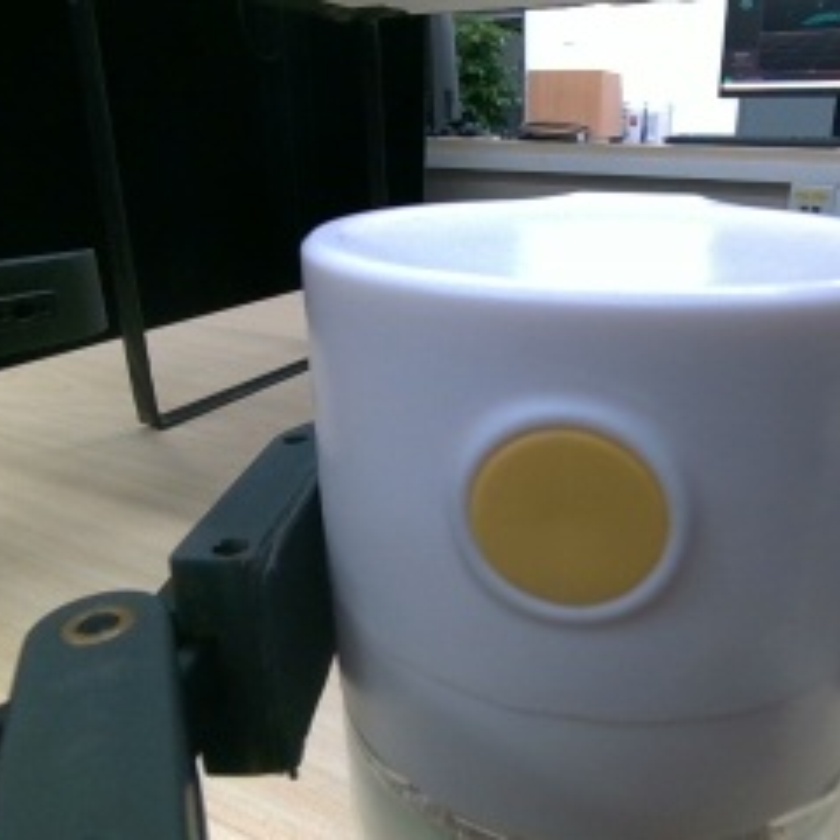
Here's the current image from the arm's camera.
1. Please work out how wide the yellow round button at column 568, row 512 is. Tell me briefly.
Best guess: 0.6 inches.
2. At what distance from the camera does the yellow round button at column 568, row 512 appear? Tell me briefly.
About 2.3 inches.
